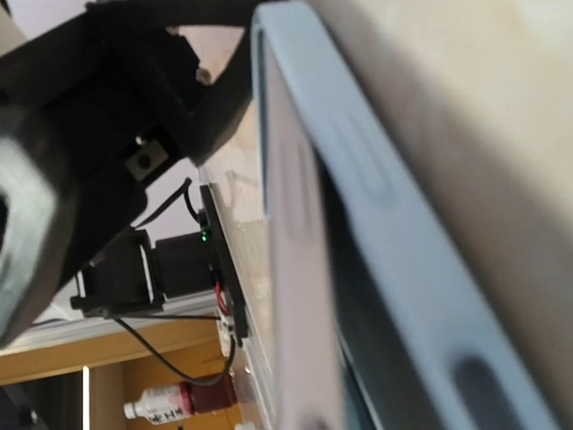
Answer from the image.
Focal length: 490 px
**Question:** How far back from the lens is pixel (406, 272)?
**Answer:** Its depth is about 6.4 centimeters.

**Question:** Is pixel (25, 275) or pixel (152, 187) the nearer one?
**Answer:** Pixel (25, 275) is closer.

**Question:** From the camera, how far is pixel (77, 271)?
**Answer:** I'd estimate 14.3 centimeters.

**Question:** Not the pixel distance, the real one: how far is pixel (25, 275) from pixel (332, 85)?
**Answer:** Roughly 7.3 centimeters in a straight line.

